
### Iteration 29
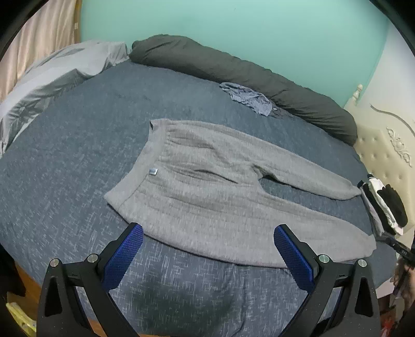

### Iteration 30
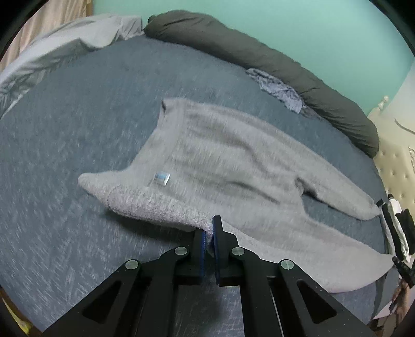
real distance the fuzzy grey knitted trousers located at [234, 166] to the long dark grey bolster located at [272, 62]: 77.8 cm
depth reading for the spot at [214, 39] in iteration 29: 85.5 cm
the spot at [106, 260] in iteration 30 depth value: 14.2 cm
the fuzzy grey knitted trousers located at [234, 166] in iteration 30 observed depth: 23.5 cm
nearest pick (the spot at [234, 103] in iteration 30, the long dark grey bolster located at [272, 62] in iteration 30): the spot at [234, 103] in iteration 30
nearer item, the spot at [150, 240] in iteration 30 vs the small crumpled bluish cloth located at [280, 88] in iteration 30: the spot at [150, 240] in iteration 30
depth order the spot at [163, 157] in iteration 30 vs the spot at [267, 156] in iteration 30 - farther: the spot at [267, 156] in iteration 30
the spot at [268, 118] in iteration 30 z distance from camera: 44.9 cm
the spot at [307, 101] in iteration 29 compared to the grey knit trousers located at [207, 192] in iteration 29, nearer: the grey knit trousers located at [207, 192] in iteration 29
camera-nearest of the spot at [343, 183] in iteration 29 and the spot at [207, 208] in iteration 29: the spot at [207, 208] in iteration 29
